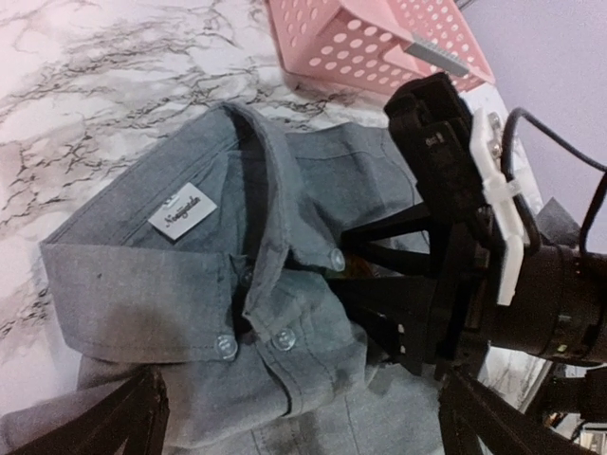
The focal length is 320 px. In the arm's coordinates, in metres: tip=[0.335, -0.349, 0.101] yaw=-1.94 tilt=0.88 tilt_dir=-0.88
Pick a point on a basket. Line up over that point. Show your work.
Basket: at (370, 45)
Going straight down, the gripper lands at: (241, 367)
Error right in the picture ≈ 0.068 m
Error up in the picture ≈ 0.206 m
Picture right, in the arm's axes = (cos(yaw), sin(yaw)) = (cos(-1.94), sin(-1.94)) = (-0.361, -0.933)
Picture up, in the arm's axes = (-sin(yaw), cos(yaw)) = (0.933, -0.361)
Move = error right × picture right + error up × picture up = 0.068 × (-0.361, -0.933) + 0.206 × (0.933, -0.361) = (0.168, -0.138) m
Goal = tip + move = (0.335, -0.349) + (0.168, -0.138) = (0.503, -0.487) m
Distance to move = √(0.168² + (-0.138)²) = 0.217 m
Lined up to begin with (within 0.02 m)? 0.217 ≥ 0.02, so no
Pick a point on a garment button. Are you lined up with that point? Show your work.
Garment button: at (285, 338)
Going straight down, the gripper lands at: (241, 367)
Error right in the picture ≈ 0.021 m
Error up in the picture ≈ 0.013 m
Picture right, in the arm's axes = (cos(yaw), sin(yaw)) = (cos(-1.94), sin(-1.94)) = (-0.361, -0.933)
Picture up, in the arm's axes = (-sin(yaw), cos(yaw)) = (0.933, -0.361)
Move = error right × picture right + error up × picture up = 0.021 × (-0.361, -0.933) + 0.013 × (0.933, -0.361) = (0.005, -0.024) m
Goal = tip + move = (0.335, -0.349) + (0.005, -0.024) = (0.340, -0.373) m
Distance to move = √(0.005² + (-0.024)²) = 0.025 m
Lined up (within 0.02 m)? 0.025 ≥ 0.02, so no
